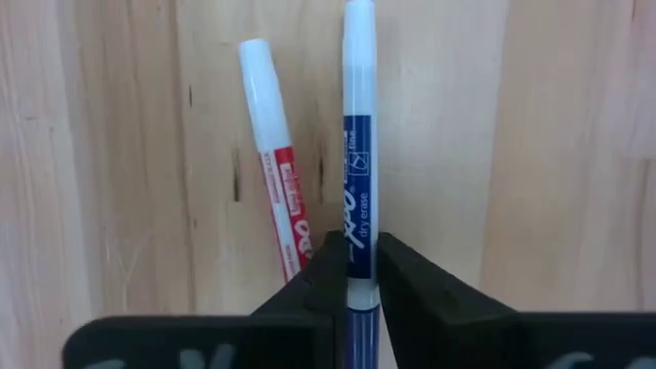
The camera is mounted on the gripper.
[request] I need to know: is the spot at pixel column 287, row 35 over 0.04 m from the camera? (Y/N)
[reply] Y
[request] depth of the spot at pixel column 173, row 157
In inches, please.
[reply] ~3.6 in
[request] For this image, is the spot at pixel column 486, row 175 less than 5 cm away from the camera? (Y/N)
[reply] N
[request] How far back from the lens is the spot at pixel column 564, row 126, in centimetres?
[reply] ~9.5 cm
